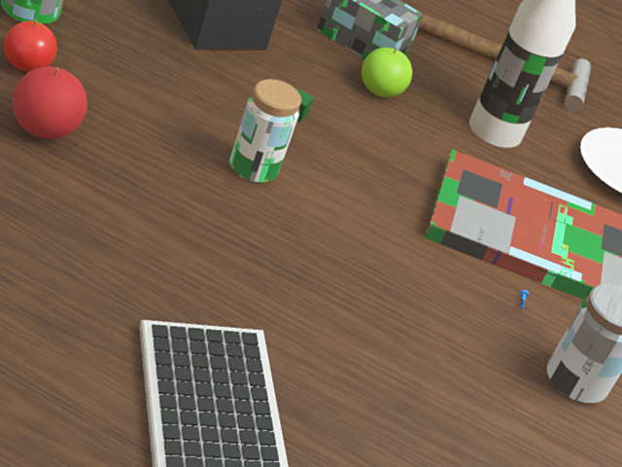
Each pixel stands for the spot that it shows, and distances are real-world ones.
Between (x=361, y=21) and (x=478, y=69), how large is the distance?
20.3 cm

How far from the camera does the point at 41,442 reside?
131.6cm

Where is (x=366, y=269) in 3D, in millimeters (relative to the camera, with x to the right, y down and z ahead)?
(64, 41, 1637)

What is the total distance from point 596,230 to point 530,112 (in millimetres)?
195

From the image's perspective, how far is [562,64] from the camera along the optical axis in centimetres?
212.2

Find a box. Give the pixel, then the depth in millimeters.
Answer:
[369,24], 1946 millimeters

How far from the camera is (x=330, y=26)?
1982 mm

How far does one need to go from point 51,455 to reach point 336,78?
2.585ft

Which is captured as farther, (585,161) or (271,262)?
(585,161)

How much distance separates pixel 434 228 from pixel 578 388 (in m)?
0.271

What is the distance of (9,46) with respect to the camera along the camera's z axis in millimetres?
1705

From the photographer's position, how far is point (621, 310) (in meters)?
1.509

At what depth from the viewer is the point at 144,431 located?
1.361 m

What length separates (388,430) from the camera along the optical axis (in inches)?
57.21

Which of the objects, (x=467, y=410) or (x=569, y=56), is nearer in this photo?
(x=467, y=410)

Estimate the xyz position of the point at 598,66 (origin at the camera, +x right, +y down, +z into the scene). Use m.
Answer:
(0.434, -0.252, 2.149)

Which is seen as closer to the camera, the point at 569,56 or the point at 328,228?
the point at 328,228

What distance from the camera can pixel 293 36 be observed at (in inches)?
77.52
